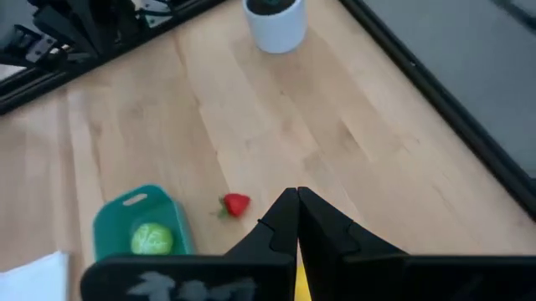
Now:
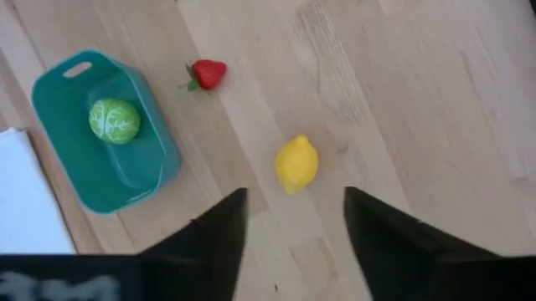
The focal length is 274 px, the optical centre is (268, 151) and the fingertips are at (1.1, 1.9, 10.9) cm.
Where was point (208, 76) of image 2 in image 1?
[236, 205]
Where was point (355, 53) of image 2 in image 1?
[350, 187]
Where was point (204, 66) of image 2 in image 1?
[233, 198]
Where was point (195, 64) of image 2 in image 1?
[226, 196]
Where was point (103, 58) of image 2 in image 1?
[159, 190]
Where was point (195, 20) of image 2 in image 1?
[229, 165]
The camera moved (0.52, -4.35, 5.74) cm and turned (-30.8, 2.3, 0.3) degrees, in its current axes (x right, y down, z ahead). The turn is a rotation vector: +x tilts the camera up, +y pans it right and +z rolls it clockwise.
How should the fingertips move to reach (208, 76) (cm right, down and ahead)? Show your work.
In image 1: (236, 205)
Lens distortion: small
With the camera's turn undone = (236, 205) rotated by (30.8, -2.3, -0.3) degrees = (223, 53)
Disparity in y = 53 − 76 = -23 px
Pixels from centre = 53 − 151 = -98 px
Depth = (focal length × move down − pixels from centre × move ahead) ÷ disparity = (274 × (-4.35) − (-98) × 5.74) ÷ (-23) = (-1191.9 − (-562.52)) ÷ (-23) = -629.38 ÷ (-23) = 27.4 cm
Right of the camera = (x − centre x) × depth ÷ focal length = (208 − 268) × 27.4 ÷ 274 = -6.0 cm
Down from the camera = (y − centre y) × depth ÷ focal length = (76 − 151) × 27.4 ÷ 274 = -7.5 cm
From the fingertips = (right, down, depth) − fingertips = (-6.0, -7.5, 27.4) − (1.1, 1.9, 10.9) = (-7.1, -9.4, 16.5) cm
Between the fingers? no
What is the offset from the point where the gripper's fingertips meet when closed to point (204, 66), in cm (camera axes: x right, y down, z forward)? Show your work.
In image 1: (233, 198)
Lens distortion: small
With the camera's turn undone = (233, 198) rotated by (30.8, -2.3, -0.3) degrees = (219, 45)
Disparity in y = 45 − 66 = -21 px
Pixels from centre = 45 − 151 = -106 px
Depth = (focal length × move down − pixels from centre × move ahead) ÷ disparity = (274 × (-4.35) − (-106) × 5.74) ÷ (-21) = (-1191.9 − (-608.44)) ÷ (-21) = -583.46 ÷ (-21) = 27.8 cm
Right of the camera = (x − centre x) × depth ÷ focal length = (204 − 268) × 27.8 ÷ 274 = -6.5 cm
Down from the camera = (y − centre y) × depth ÷ focal length = (66 − 151) × 27.8 ÷ 274 = -8.6 cm
From the fingertips = (right, down, depth) − fingertips = (-6.5, -8.6, 27.8) − (1.1, 1.9, 10.9) = (-7.6, -10.5, 16.9) cm
Between the fingers? no
